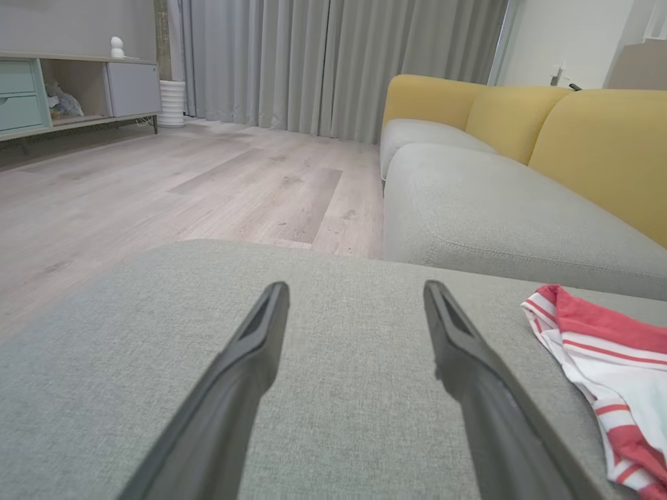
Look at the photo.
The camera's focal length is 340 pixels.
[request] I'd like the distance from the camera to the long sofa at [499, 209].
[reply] about 67.1 centimeters
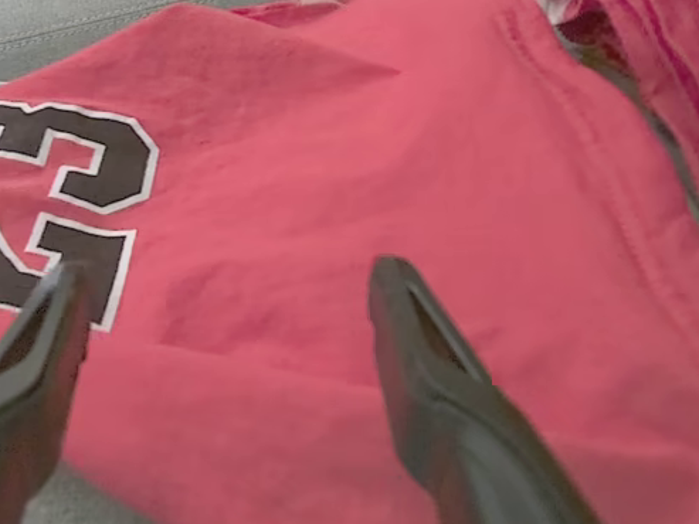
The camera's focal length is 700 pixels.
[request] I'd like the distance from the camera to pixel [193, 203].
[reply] about 20.1 centimeters
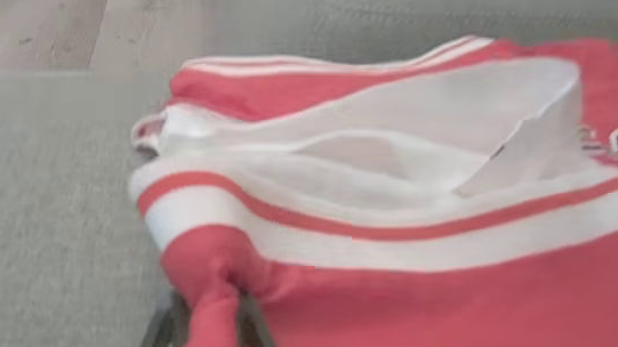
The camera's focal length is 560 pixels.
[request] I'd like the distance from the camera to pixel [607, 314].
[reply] about 13.9 centimeters
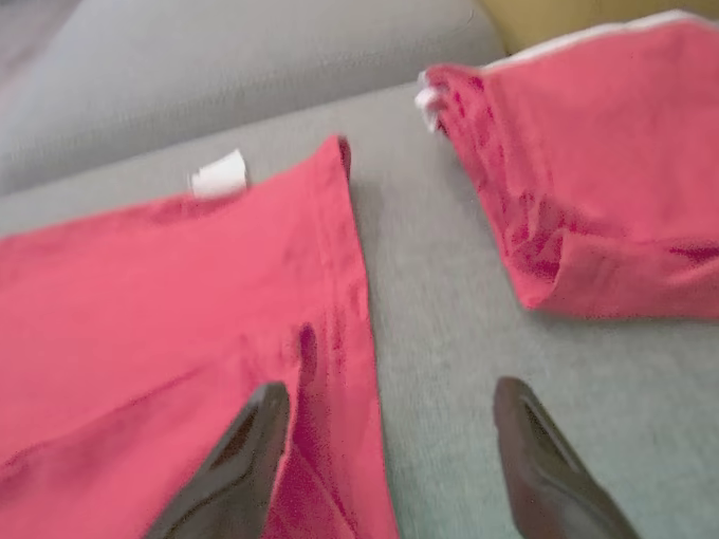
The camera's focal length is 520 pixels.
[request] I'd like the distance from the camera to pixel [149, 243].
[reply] about 24.8 centimeters
